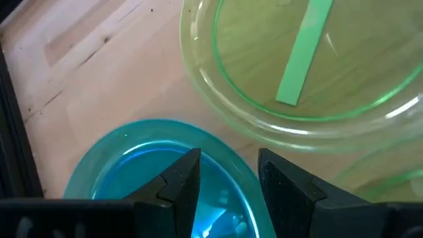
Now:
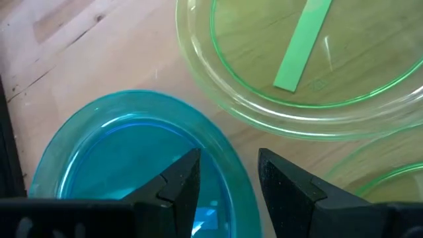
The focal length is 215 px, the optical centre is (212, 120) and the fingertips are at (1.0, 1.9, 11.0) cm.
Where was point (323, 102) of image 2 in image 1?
[324, 114]
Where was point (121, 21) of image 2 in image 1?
[128, 42]
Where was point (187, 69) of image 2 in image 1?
[193, 86]
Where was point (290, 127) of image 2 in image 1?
[293, 140]
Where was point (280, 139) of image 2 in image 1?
[284, 152]
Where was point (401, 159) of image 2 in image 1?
[402, 167]
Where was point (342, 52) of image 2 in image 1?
[340, 65]
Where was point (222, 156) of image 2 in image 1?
[233, 168]
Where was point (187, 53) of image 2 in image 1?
[192, 72]
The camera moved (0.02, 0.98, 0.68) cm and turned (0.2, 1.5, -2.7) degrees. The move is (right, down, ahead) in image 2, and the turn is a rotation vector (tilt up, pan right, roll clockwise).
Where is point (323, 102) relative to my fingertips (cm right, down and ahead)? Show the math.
Match in image 1: (324, 114)
Lens distortion: small
Corrected for the turn = (324, 114) rotated by (-0.2, -1.5, 2.7) degrees = (317, 120)
Parallax in y = 120 − 102 = 18 px
Pixels from centre = 120 − 120 = 0 px
Depth = (focal length × move down − pixels from centre × move ahead) ÷ parallax = (215 × 0.98 − 0 × 0.68) ÷ 18 = (210.7 − 0) ÷ 18 = 210.7 ÷ 18 = 11.7 cm
Right of the camera = (x − centre x) × depth ÷ focal length = (323 − 212) × 11.7 ÷ 215 = 6.0 cm
Down from the camera = (y − centre y) × depth ÷ focal length = (102 − 120) × 11.7 ÷ 215 = -1.0 cm
From the fingertips = (right, down, depth) − fingertips = (6.0, -1.0, 11.7) − (1.0, 1.9, 11.0) = (5.0, -2.9, 0.7) cm
Between the fingers? no
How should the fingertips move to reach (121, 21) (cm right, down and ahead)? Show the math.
Match in image 1: (128, 42)
Lens distortion: small
Corrected for the turn = (128, 42) rotated by (-0.2, -1.5, 2.7) degrees = (125, 38)
Parallax in y = 38 − 21 = 17 px
Pixels from centre = 38 − 120 = -82 px
Depth = (focal length × move down − pixels from centre × move ahead) ÷ parallax = (215 × 0.98 − (-82) × 0.68) ÷ 17 = (210.7 − (-55.76)) ÷ 17 = 266.46 ÷ 17 = 15.7 cm
Right of the camera = (x − centre x) × depth ÷ focal length = (121 − 212) × 15.7 ÷ 215 = -6.6 cm
Down from the camera = (y − centre y) × depth ÷ focal length = (21 − 120) × 15.7 ÷ 215 = -7.2 cm
From the fingertips = (right, down, depth) − fingertips = (-6.6, -7.2, 15.7) − (1.0, 1.9, 11.0) = (-7.6, -9.1, 4.7) cm
Between the fingers? no
